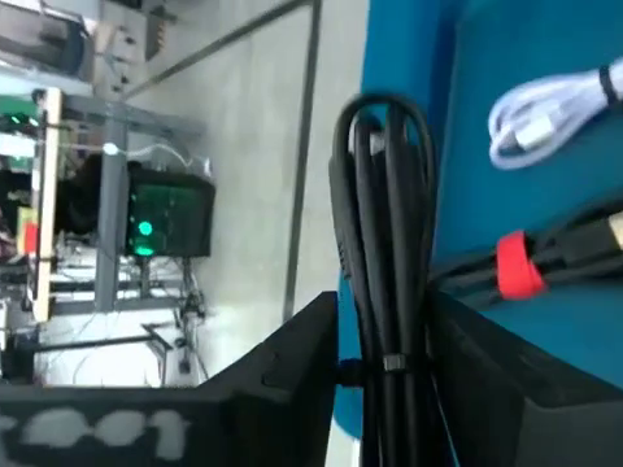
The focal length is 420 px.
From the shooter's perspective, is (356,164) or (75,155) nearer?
(356,164)

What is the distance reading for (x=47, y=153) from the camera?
258.4 centimetres

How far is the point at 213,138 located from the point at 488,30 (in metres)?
2.717

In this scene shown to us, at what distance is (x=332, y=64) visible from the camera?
1.798 m

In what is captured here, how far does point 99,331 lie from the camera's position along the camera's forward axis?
3.365 metres

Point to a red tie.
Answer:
(519, 267)

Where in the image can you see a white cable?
(566,104)

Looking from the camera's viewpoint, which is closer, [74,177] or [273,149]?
[273,149]

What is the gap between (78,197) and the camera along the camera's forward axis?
2785 mm

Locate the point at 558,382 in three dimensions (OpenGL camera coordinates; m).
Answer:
(0.036, -0.022, -0.058)

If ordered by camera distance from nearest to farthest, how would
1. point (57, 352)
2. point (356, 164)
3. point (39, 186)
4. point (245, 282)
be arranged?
point (356, 164) < point (245, 282) < point (39, 186) < point (57, 352)

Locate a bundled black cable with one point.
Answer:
[382, 232]

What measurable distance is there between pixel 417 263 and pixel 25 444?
75 millimetres

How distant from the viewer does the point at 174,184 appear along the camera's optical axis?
2.758 meters

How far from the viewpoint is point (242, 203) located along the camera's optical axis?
96.36 inches

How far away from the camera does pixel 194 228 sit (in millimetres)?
2849

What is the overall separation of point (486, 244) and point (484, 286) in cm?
3.2

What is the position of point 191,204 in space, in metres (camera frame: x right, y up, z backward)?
(-0.769, 0.188, -2.791)

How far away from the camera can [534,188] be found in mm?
204

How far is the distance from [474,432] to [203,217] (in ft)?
9.429
